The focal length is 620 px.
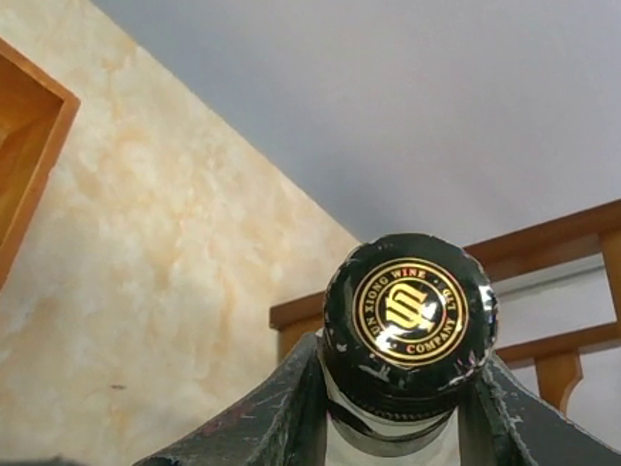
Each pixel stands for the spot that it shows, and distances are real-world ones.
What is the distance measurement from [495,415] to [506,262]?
26.8 cm

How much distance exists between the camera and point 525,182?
21.88 inches

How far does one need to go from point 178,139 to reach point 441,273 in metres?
0.346

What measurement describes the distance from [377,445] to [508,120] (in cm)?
45.9

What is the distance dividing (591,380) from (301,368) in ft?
1.732

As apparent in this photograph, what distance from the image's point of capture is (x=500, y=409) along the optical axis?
8.9cm

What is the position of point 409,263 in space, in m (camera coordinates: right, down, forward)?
(0.016, 0.005, 0.095)

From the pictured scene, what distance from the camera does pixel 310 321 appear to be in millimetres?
421

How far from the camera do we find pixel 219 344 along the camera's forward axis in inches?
15.27

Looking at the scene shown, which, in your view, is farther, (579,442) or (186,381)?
(186,381)

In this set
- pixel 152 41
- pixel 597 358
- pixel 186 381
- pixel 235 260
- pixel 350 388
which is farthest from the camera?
pixel 597 358

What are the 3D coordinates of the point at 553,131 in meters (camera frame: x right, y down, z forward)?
(0.205, -0.087, 0.499)

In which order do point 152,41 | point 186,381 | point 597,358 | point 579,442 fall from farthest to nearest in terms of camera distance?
point 597,358, point 152,41, point 186,381, point 579,442

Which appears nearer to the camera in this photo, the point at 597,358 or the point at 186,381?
the point at 186,381

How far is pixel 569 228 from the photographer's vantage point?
1.040 ft

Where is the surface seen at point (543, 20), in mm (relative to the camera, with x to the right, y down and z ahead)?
(163, -150, 418)

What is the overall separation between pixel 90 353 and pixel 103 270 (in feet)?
0.147

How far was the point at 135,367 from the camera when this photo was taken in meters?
0.337

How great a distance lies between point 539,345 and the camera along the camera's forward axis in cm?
50.7

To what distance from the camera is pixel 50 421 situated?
0.293m

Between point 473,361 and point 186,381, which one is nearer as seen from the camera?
point 473,361

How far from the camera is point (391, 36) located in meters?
0.450

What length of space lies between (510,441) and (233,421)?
3.9 cm
